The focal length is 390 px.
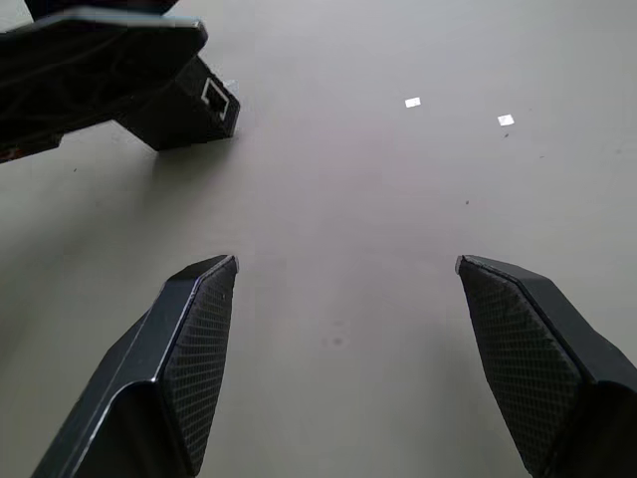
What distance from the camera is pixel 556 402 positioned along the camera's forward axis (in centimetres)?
6.1

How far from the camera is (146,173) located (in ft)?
0.598

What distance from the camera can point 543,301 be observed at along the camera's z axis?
0.070m

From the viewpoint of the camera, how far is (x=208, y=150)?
0.587 ft

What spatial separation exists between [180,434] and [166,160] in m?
0.147

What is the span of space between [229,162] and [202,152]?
17mm

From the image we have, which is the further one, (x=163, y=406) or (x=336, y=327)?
(x=336, y=327)

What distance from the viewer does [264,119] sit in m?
0.178

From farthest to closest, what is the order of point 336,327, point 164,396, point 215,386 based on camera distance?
point 336,327
point 215,386
point 164,396

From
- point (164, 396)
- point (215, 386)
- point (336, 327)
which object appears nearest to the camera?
point (164, 396)

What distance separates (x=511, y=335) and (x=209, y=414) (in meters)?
0.061

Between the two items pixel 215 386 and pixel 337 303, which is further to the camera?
pixel 337 303

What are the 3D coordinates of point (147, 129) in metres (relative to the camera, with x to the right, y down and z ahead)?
(-0.073, -0.048, 0.173)

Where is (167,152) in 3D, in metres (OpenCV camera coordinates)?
(-0.069, -0.040, 0.186)

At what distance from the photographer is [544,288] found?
0.073 meters

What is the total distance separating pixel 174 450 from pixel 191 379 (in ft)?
0.036

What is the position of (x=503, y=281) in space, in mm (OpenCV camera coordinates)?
(38, 9, 79)

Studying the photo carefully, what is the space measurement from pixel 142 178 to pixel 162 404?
14.5cm

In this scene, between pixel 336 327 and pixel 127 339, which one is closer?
pixel 127 339

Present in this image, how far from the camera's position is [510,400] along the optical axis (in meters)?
0.076

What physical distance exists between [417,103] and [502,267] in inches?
3.73

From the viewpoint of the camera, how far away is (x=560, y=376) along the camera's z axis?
0.060 m

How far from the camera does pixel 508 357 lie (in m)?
0.077
